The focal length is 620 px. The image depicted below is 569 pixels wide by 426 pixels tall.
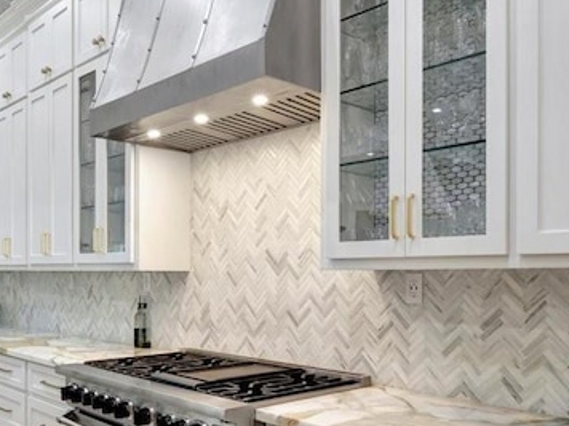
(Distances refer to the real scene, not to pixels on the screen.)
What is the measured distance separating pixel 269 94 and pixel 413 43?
0.56 metres

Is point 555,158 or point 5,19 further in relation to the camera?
point 5,19

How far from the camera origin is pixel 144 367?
8.68 feet

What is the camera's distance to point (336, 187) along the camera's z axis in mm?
2167

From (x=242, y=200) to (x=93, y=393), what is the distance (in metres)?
1.13

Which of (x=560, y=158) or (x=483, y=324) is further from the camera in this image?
(x=483, y=324)

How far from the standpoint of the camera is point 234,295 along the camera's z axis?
3.03 metres

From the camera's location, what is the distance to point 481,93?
1.81 metres

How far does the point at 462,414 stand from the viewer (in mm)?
1912

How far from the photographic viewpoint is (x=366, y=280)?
2.46 meters

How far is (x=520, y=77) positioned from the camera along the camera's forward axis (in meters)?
1.72

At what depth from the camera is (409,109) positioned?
1.97 meters

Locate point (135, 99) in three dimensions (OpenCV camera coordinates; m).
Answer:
(-0.63, -0.47, 2.64)

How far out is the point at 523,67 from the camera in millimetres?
1710

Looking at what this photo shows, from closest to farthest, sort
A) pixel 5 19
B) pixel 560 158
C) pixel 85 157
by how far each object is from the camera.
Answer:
pixel 560 158, pixel 85 157, pixel 5 19

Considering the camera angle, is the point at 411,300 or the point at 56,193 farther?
the point at 56,193

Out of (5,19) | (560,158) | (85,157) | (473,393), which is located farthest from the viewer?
(5,19)

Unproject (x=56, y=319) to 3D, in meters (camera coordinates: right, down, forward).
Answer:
(-1.68, 0.79, 4.45)

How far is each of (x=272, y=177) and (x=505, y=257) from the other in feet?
4.47

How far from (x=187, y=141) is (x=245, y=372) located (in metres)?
1.21

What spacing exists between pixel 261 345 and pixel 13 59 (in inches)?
111

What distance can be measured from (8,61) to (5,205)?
99cm

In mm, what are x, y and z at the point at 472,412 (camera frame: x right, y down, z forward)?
(596, 635, 1935)
